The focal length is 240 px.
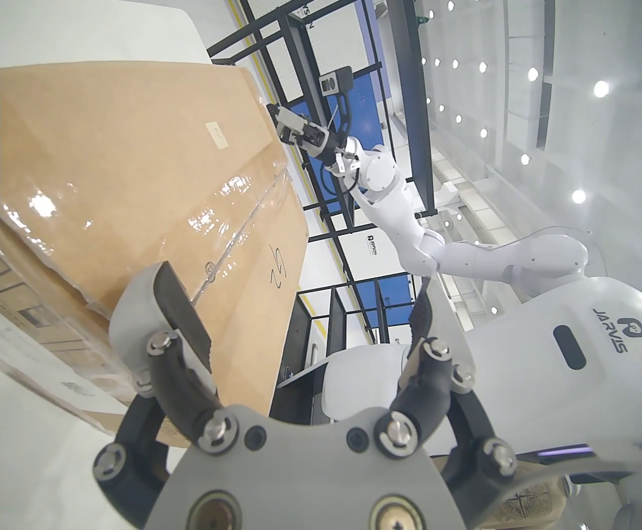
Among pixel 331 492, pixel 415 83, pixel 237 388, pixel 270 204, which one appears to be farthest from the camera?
pixel 415 83

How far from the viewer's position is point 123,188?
10.4 centimetres

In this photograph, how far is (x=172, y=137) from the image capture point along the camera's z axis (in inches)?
5.42

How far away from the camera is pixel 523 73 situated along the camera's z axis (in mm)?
3373

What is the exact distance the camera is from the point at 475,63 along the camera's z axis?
3972mm

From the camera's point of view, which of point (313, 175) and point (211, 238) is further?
point (313, 175)

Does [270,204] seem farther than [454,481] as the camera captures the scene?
Yes

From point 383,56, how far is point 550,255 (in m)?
2.78

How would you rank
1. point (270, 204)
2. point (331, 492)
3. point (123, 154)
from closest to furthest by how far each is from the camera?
point (331, 492)
point (123, 154)
point (270, 204)

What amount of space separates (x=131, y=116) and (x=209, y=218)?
6.7cm

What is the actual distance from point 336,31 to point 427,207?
7.596ft

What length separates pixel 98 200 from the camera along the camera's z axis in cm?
9.3

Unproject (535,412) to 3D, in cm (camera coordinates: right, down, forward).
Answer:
(32.9, 20.6, 31.6)

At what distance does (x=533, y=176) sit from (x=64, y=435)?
5.28 m

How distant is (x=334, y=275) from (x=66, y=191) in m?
3.33

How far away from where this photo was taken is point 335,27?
2112 millimetres

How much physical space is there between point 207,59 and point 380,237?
10.707 feet

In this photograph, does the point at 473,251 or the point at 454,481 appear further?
the point at 473,251

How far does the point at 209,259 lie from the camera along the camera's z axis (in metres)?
0.15

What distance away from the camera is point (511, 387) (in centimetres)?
35.3

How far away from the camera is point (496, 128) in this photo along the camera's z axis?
3.92 m

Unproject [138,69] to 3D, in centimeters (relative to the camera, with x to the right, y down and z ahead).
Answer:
(-9.0, -10.7, 11.9)

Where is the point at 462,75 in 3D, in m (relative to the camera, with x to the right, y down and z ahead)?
(2.944, -3.682, 4.268)
